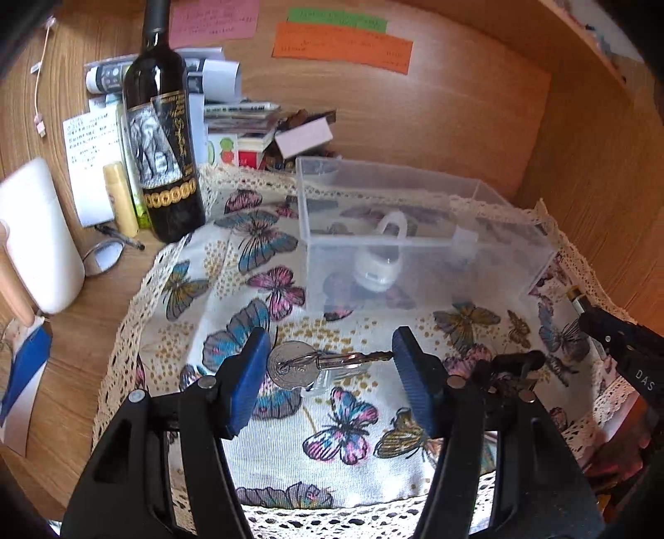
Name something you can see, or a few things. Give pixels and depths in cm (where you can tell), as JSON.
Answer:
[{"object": "black hair clip", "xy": [508, 367], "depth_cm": 15.9}, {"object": "dark wine bottle", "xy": [159, 137], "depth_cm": 17.1}, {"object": "butterfly cloth", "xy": [332, 435], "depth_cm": 12.7}, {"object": "ring", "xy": [283, 367]}, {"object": "white container", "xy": [39, 236]}, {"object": "clear plastic box", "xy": [414, 236]}]

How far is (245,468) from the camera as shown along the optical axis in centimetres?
10.3

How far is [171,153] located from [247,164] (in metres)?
0.107

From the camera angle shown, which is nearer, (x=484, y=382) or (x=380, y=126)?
(x=484, y=382)

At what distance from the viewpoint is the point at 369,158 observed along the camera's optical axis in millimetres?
398

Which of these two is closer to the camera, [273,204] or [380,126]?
[273,204]

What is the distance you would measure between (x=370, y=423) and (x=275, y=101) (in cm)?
41.1

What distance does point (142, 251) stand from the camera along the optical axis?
0.235 meters

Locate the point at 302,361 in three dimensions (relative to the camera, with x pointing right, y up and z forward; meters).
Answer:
(-0.014, -0.044, 0.113)

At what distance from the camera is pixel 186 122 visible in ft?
0.626

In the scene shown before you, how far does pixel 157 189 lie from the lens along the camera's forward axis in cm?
20.2

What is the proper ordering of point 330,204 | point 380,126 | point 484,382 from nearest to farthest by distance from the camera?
point 484,382 < point 330,204 < point 380,126

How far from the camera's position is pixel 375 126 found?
36.1 centimetres

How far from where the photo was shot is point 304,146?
0.305 metres

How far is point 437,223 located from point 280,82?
31.3 centimetres

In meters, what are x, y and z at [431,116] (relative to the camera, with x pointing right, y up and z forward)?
(0.166, 0.253, 0.350)

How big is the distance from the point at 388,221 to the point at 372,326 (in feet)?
0.450

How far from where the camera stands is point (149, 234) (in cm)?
25.7
